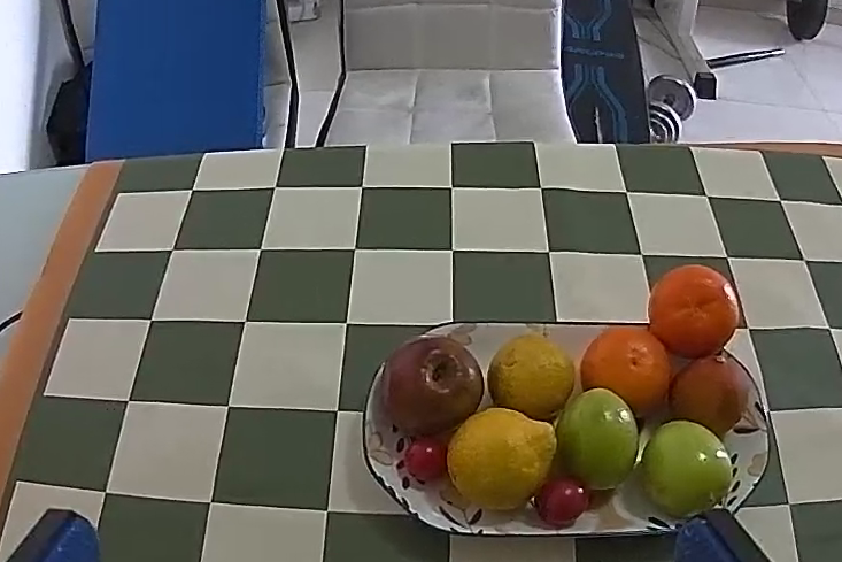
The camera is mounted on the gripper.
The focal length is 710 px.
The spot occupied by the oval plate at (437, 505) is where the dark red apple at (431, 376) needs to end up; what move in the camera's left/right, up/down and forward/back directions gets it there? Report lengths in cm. right 0.4, down 8.0, forward 0.0
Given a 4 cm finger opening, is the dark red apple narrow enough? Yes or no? No.
